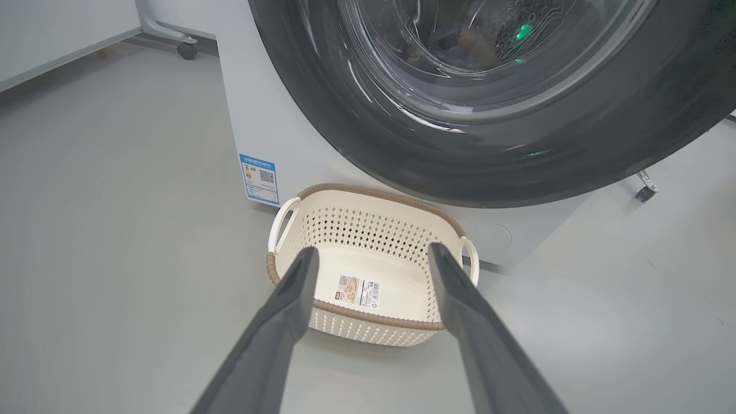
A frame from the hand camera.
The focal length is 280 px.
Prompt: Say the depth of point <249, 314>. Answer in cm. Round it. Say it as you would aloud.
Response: forty-three centimetres

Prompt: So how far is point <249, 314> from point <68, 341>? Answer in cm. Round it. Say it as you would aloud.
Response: twenty-two centimetres

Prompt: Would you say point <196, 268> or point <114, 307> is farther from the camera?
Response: point <196, 268>

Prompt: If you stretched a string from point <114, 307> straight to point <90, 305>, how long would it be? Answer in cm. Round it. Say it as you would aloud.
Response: three centimetres

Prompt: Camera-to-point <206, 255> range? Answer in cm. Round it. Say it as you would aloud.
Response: forty-six centimetres

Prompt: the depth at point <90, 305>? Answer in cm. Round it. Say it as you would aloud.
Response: thirty-six centimetres

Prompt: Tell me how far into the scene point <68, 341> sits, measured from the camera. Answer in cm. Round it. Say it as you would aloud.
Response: thirty-three centimetres

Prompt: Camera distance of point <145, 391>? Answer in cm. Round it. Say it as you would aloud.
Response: thirty-three centimetres

